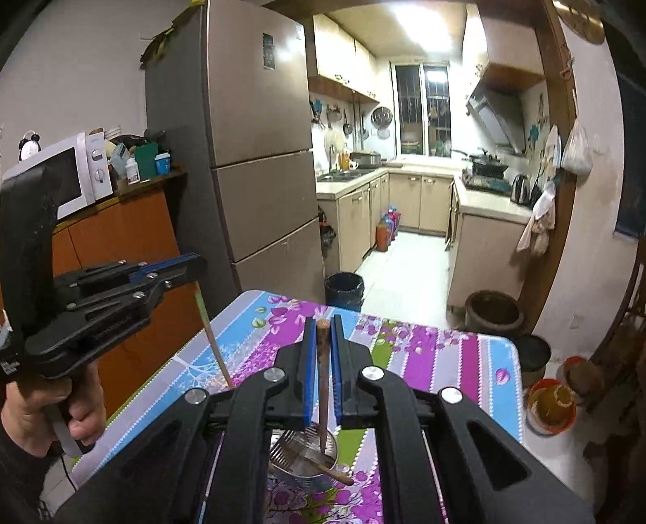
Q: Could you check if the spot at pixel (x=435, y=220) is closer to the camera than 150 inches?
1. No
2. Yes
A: 2. Yes
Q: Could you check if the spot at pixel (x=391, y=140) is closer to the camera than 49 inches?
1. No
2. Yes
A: 1. No
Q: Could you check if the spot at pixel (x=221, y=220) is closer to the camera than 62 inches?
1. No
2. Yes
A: 2. Yes
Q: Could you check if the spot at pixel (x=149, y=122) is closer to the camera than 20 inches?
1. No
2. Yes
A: 1. No
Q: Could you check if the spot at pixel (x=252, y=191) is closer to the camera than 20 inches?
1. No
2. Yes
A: 1. No
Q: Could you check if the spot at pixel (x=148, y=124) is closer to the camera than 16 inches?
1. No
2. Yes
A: 1. No
